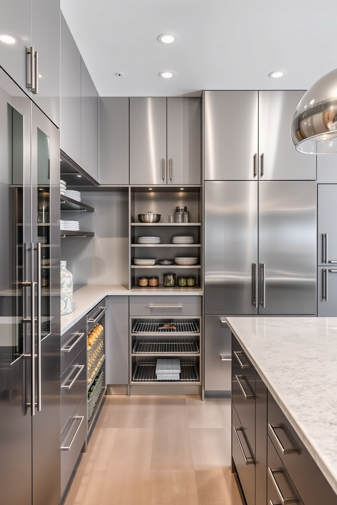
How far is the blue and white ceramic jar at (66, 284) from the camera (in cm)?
190.8
